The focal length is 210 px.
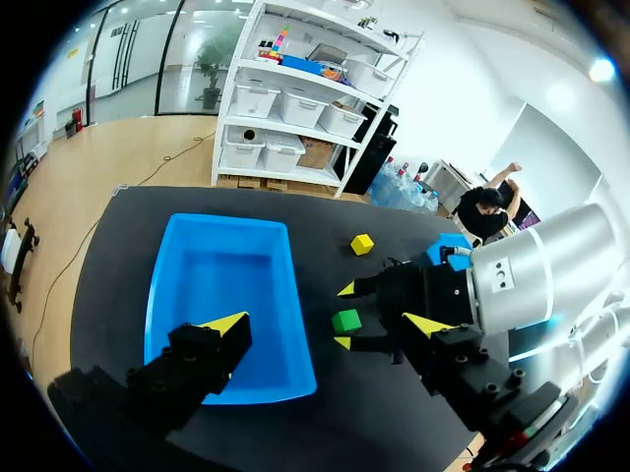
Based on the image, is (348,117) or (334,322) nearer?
(334,322)

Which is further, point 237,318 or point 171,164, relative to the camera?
point 171,164

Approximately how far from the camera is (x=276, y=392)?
15.1 centimetres

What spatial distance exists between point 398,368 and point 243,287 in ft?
0.915

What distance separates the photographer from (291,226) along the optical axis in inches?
15.69

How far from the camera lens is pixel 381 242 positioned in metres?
0.483

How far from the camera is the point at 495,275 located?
0.138 meters

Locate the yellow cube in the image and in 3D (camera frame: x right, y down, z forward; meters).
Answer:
[361,245], at (0.074, 0.010, 0.410)

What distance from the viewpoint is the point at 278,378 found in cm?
21.6

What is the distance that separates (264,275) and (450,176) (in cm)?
320.1

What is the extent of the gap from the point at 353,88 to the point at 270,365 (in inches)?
61.94

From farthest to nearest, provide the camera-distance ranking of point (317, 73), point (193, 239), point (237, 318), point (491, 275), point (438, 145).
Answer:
point (438, 145), point (317, 73), point (193, 239), point (491, 275), point (237, 318)

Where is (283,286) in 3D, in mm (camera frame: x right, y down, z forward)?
(-54, 60, 260)

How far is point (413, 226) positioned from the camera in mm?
614

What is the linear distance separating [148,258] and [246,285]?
170 mm

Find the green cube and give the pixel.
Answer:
(346, 320)

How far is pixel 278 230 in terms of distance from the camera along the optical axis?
0.967 ft

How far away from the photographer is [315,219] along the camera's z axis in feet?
1.445

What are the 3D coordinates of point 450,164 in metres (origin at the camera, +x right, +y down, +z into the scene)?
(1.747, -1.054, 2.361)
